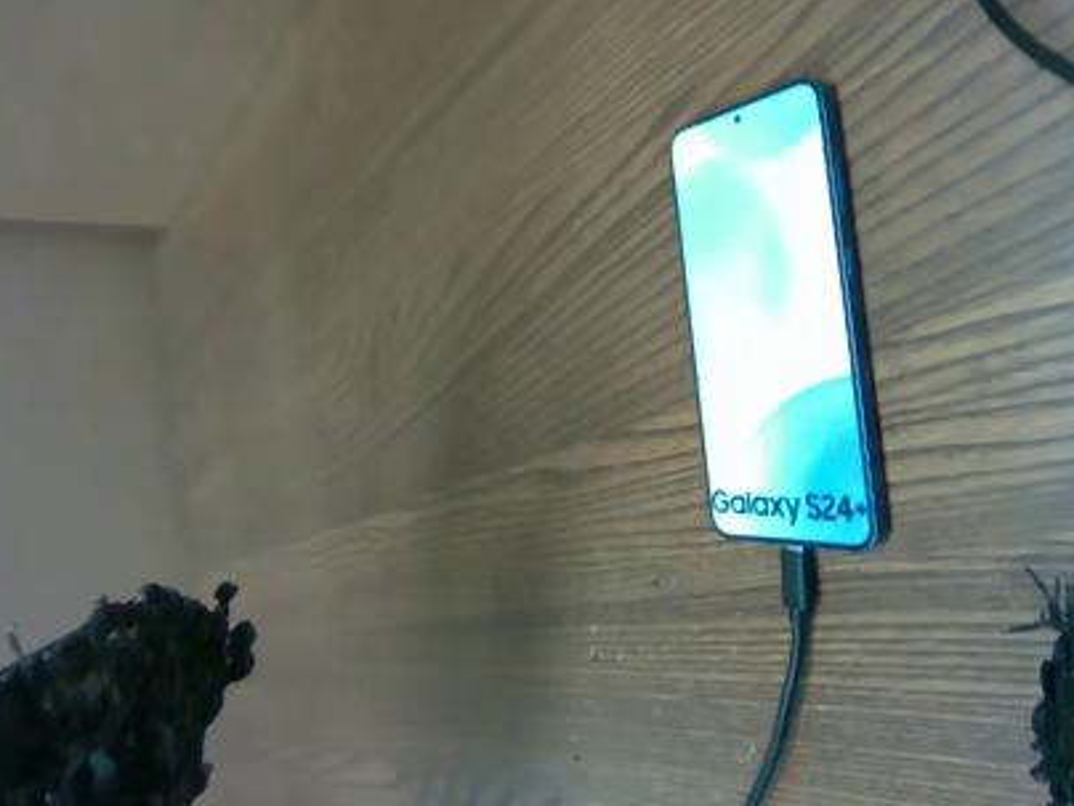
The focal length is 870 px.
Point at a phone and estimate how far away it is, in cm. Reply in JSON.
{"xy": [796, 488], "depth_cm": 30.1}
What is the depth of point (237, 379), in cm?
77.7
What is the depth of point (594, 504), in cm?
39.8
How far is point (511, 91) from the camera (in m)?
0.435
